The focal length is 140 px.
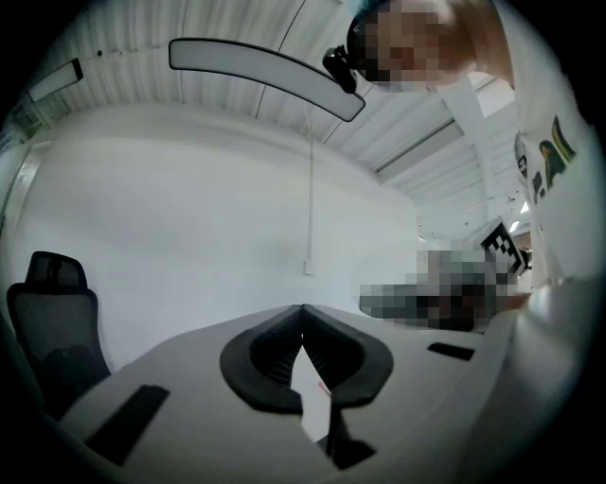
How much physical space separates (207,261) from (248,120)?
1.21 metres

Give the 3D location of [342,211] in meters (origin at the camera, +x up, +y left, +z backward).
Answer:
(0.240, -0.348, -1.175)

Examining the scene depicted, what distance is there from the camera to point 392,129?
101.7 centimetres

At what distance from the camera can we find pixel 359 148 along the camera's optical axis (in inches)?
51.91

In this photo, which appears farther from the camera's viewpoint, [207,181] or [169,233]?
[207,181]

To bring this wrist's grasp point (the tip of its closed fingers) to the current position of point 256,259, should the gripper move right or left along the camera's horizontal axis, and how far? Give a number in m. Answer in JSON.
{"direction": "left", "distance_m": 0.268}

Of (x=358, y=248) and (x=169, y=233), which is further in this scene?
(x=358, y=248)

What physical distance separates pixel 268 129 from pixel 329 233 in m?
1.05

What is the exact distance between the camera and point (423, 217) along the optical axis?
8.288 ft

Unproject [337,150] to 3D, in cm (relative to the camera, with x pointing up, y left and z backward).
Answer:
(96.6, -39.3, -138.0)

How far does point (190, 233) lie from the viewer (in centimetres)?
67.2

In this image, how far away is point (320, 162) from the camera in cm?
121.8

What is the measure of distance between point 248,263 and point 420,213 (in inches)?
128.06

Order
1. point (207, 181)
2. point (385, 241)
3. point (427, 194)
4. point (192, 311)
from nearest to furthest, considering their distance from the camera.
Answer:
point (192, 311)
point (207, 181)
point (385, 241)
point (427, 194)

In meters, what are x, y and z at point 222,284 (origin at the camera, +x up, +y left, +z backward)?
(-0.240, 0.423, -0.687)

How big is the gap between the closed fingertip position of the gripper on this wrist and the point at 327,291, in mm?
897

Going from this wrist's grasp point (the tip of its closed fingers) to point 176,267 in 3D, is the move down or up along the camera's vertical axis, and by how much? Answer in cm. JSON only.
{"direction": "down", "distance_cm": 9.7}

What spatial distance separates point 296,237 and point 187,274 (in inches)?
26.74

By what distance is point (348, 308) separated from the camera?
97.7cm

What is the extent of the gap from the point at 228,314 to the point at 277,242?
0.50 m

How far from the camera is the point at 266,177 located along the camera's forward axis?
3.109 feet

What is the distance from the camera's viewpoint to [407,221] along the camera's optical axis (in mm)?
1712

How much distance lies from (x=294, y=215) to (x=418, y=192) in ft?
7.09

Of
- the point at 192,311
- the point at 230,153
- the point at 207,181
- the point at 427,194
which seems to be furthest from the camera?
the point at 427,194

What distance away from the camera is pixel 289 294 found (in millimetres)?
826

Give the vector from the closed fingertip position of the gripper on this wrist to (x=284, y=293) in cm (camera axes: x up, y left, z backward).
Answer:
(-27.0, 10.8, -70.5)

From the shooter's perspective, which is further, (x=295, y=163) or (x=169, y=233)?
(x=295, y=163)
